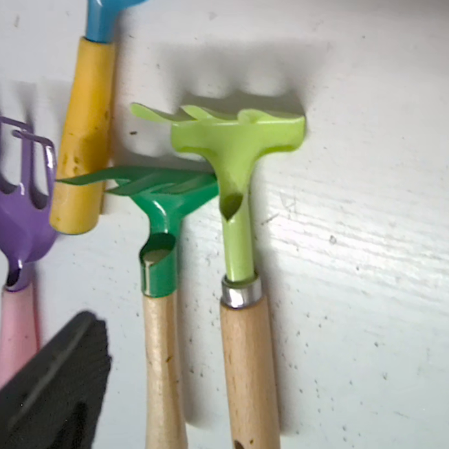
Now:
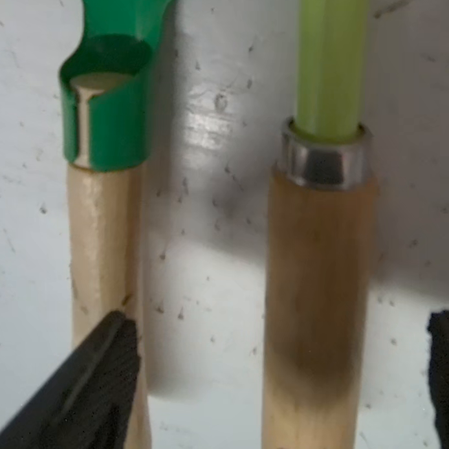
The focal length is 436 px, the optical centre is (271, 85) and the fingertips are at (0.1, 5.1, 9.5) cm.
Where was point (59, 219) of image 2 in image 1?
[141, 319]
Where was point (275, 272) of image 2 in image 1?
[225, 345]
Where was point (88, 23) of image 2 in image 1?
[151, 228]
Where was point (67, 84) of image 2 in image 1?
[141, 259]
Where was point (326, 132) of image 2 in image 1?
[239, 279]
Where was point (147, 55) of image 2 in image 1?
[174, 241]
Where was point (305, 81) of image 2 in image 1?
[227, 258]
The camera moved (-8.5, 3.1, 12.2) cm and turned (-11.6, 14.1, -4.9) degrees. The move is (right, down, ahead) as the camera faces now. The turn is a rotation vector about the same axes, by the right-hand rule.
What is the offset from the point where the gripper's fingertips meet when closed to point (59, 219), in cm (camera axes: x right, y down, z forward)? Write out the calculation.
Match in image 1: (141, 319)
Lens distortion: small
With the camera's turn undone = (141, 319) rotated by (11.6, -14.1, 4.9) degrees = (12, 218)
Parallax in x = 12 - 59 = -47 px
Pixels from centre = 12 - 271 = -259 px
Depth = (focal length * move right - pixels from centre * move ahead) / parallax = (436 * (-8.5) - (-259) * 12.2) / (-47) = (-3706 - (-3159.8)) / (-47) = -546.2 / (-47) = 11.6 cm
Right of the camera ≈ -5.7 cm
Down from the camera ≈ 3.3 cm
Offset = (right, down, depth) - fingertips = (-5.7, 3.3, 11.6) - (0.1, 5.1, 9.5) = (-5.8, -1.8, 2.1) cm
Between the fingers? no
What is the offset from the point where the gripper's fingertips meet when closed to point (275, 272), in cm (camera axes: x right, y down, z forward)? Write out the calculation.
Match in image 1: (225, 345)
Lens distortion: small
With the camera's turn undone = (225, 345) rotated by (11.6, -14.1, 4.9) degrees = (103, 239)
Parallax in x = 103 - 275 = -172 px
Pixels from centre = 103 - 271 = -168 px
Depth = (focal length * move right - pixels from centre * move ahead) / parallax = (436 * (-8.5) - (-168) * 12.2) / (-172) = (-3706 - (-2049.6)) / (-172) = -1656.4 / (-172) = 9.6 cm
Right of the camera ≈ 0.1 cm
Down from the camera ≈ 3.8 cm
Offset = (right, down, depth) - fingertips = (0.1, 3.8, 9.6) - (0.1, 5.1, 9.5) = (0.0, -1.3, 0.1) cm
Between the fingers? maybe
